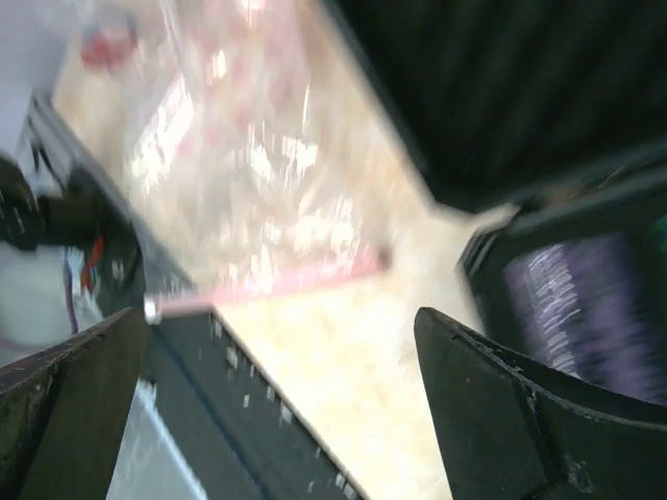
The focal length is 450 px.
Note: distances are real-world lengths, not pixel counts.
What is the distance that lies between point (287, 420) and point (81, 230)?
0.30m

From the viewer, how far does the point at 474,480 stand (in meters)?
0.10

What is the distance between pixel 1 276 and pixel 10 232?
36.6cm

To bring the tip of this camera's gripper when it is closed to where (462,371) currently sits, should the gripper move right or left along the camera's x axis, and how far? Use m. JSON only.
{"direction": "right", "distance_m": 0.049}

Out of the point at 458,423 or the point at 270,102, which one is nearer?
the point at 458,423

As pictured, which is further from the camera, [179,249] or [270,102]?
[179,249]

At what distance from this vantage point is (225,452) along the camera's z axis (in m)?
0.35

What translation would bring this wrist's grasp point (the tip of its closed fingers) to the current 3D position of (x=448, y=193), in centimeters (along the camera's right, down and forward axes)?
(6.6, -4.5, 4.8)

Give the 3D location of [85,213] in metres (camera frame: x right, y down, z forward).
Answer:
(-0.264, -0.040, 0.457)

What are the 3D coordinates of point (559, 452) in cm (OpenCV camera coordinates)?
(3.6, 3.2, 7.4)

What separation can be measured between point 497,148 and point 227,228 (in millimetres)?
236

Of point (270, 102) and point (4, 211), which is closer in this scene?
point (270, 102)

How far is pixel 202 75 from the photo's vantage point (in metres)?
0.40

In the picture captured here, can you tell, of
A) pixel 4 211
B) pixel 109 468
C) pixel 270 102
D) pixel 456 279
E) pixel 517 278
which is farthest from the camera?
pixel 4 211

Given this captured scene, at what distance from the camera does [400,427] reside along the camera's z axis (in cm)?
26.7

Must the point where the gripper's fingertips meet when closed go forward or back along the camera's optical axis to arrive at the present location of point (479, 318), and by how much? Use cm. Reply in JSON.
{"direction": "forward", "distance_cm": 4.5}

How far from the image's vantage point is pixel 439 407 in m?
0.13

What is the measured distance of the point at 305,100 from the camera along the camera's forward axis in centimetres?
32.5

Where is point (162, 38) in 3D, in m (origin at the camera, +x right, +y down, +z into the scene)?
(-0.175, -0.217, 0.444)

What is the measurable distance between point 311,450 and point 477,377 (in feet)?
0.76

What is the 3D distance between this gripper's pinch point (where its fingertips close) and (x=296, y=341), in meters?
0.17

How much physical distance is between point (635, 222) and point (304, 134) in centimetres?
21.8

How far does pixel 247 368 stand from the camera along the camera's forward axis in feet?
1.12

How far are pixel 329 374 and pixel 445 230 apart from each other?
120mm

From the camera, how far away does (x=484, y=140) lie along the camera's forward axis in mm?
192

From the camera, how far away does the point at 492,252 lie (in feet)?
0.62

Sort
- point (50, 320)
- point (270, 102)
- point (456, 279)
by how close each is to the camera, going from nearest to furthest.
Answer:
point (456, 279) < point (270, 102) < point (50, 320)
